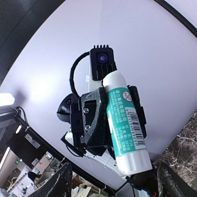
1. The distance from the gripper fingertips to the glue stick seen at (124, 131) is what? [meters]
0.031
